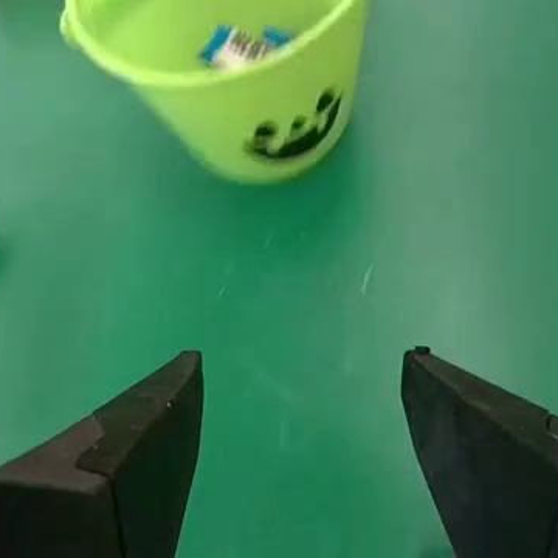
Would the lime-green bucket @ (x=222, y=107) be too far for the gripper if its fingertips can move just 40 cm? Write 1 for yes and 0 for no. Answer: 0
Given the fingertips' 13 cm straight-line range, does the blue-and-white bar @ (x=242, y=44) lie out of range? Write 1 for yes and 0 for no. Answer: 1
